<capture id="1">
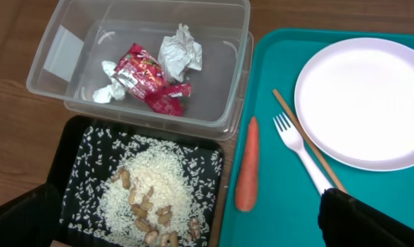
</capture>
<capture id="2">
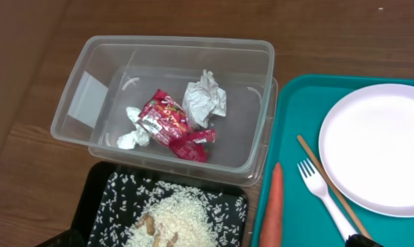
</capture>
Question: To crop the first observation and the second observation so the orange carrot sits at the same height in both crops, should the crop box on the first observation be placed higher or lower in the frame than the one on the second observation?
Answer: higher

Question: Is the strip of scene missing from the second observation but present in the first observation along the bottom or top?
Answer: bottom

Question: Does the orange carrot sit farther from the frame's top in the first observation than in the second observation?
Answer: no

